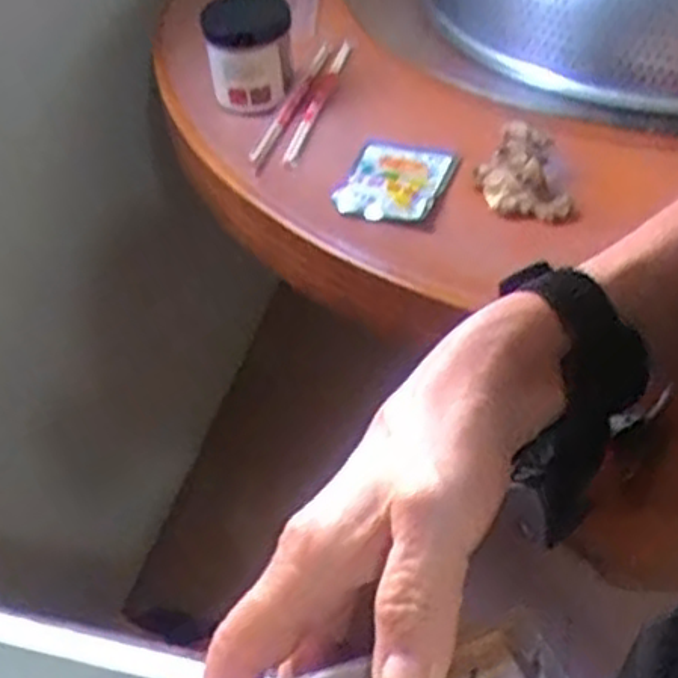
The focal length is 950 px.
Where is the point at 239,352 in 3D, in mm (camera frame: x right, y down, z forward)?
(-190, 26, 1804)

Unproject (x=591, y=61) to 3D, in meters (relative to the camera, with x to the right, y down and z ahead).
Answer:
(0.235, -0.259, 0.890)

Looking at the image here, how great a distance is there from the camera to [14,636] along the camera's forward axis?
38.9 centimetres

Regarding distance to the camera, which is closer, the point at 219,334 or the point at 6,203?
the point at 6,203

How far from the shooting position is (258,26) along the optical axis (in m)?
0.926

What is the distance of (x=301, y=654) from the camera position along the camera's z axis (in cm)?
30.4

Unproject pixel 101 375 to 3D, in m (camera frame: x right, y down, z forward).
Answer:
(-0.371, 0.057, 1.476)

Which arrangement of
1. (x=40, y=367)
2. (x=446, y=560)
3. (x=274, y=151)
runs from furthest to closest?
(x=40, y=367)
(x=274, y=151)
(x=446, y=560)

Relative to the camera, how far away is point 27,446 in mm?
1358

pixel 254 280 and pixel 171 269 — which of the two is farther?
pixel 254 280

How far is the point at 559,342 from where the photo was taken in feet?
1.080

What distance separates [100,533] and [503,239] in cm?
99.8

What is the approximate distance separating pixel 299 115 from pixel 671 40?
35.9 centimetres

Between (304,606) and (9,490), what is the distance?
3.716 feet

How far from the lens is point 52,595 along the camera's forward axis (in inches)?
57.04

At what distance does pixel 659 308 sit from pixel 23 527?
3.965 ft

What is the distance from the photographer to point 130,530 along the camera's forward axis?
1.618 m

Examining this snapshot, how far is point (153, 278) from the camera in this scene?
5.108 ft

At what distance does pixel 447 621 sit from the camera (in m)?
0.267

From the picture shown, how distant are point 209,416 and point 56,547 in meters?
0.406

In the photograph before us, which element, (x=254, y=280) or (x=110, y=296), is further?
(x=254, y=280)

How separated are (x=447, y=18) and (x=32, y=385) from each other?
76.0 centimetres

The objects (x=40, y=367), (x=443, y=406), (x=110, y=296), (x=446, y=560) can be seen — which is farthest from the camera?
(x=110, y=296)
